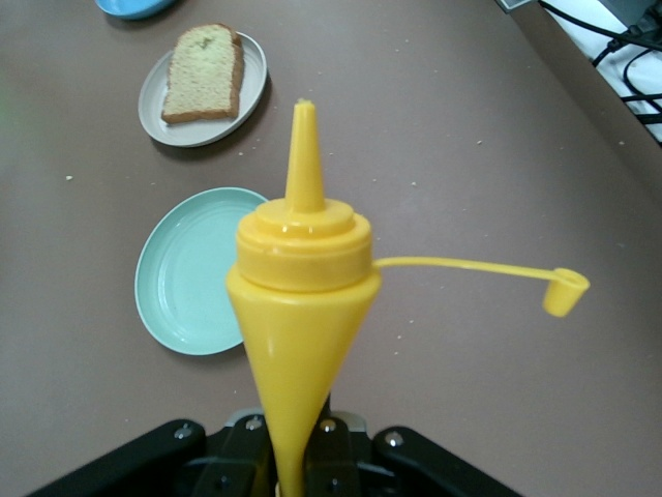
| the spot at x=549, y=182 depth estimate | 41.7 cm |
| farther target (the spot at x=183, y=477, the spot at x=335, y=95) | the spot at x=335, y=95 |
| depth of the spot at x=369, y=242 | 11.0 cm |
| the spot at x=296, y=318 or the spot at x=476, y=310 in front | the spot at x=296, y=318 |
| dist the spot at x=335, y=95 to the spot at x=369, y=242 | 46.3 cm |
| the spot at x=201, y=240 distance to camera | 49.4 cm |
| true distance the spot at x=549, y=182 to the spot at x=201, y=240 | 40.2 cm |
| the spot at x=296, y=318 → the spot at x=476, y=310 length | 33.3 cm |
